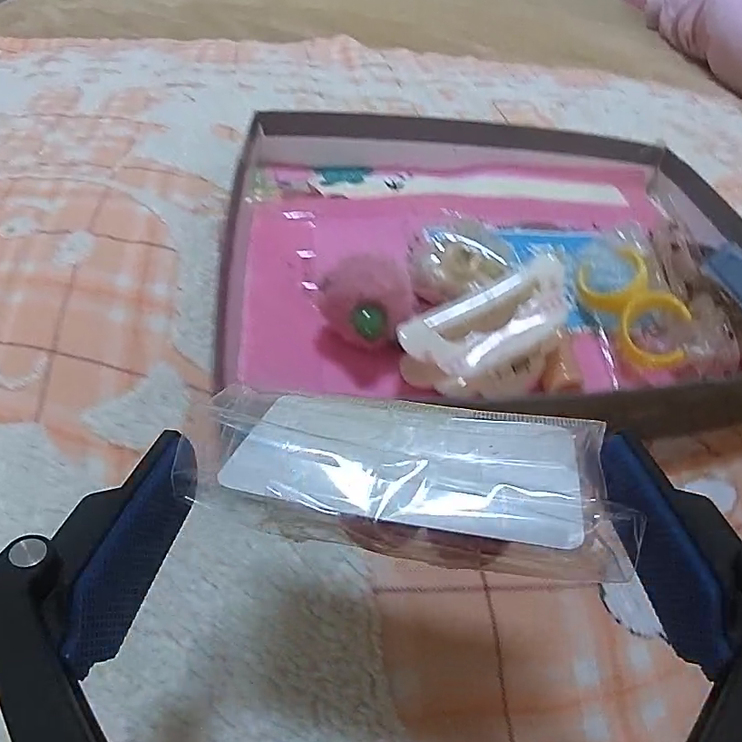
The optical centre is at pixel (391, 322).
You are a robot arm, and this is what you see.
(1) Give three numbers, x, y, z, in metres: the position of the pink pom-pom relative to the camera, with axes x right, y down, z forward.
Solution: -0.010, 0.000, 0.214
